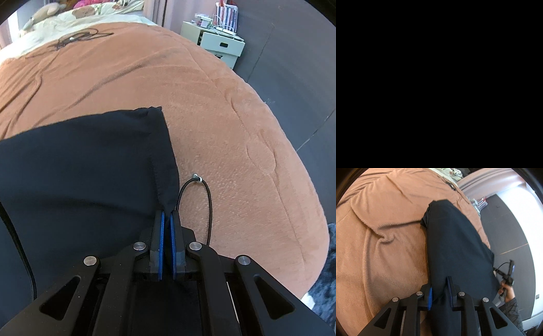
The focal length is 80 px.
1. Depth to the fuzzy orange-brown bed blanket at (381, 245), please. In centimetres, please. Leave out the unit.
7.8
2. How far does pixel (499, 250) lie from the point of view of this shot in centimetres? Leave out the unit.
105.3
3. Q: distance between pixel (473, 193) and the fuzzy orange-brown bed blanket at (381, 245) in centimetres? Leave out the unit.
168.9
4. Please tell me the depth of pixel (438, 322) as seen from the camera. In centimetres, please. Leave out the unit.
9.1
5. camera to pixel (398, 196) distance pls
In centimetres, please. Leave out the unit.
11.1
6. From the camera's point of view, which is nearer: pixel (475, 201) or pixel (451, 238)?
pixel (451, 238)
